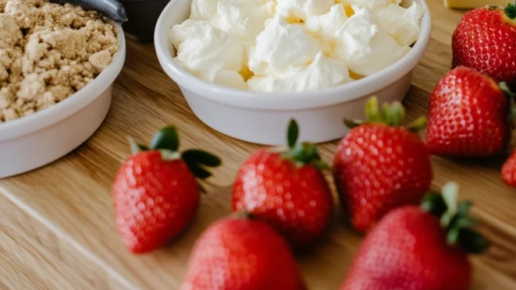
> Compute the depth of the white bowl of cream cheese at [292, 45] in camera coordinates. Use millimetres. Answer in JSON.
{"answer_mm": 551}
